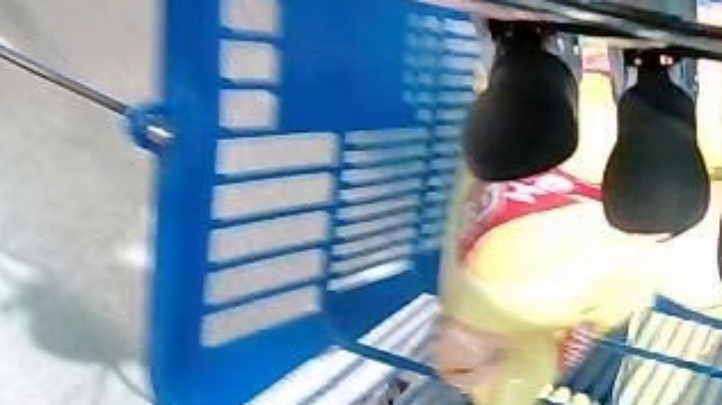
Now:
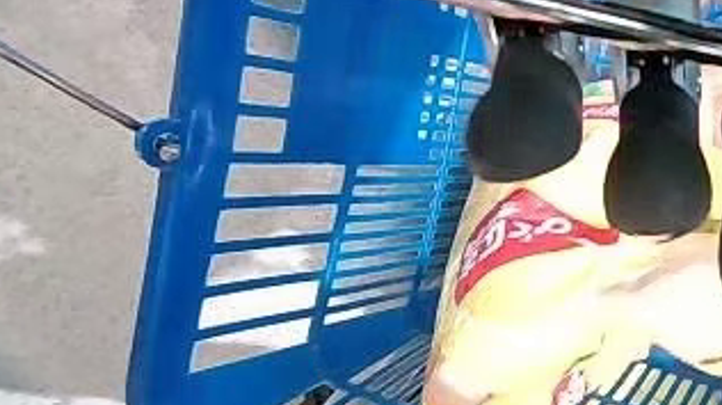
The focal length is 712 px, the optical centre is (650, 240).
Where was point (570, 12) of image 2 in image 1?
moved
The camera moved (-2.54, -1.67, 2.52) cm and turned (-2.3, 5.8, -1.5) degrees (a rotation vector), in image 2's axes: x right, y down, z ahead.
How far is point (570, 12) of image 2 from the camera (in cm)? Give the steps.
Match in image 1: it moved, so can't triangulate
Depth by eye ≈ 11.5 cm
